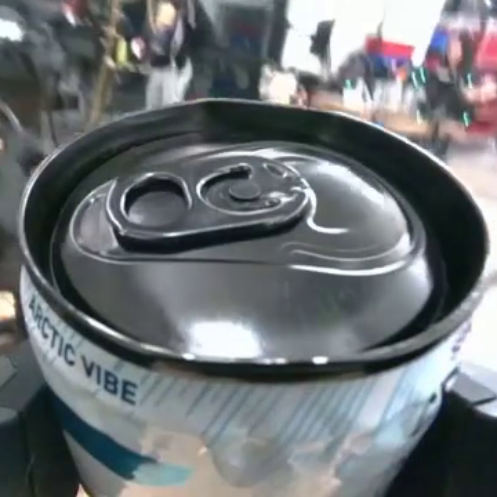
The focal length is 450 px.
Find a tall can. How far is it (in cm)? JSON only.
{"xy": [254, 239], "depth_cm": 6.7}
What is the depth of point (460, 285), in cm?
6.5
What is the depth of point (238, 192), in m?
0.071
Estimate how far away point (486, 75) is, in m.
3.546
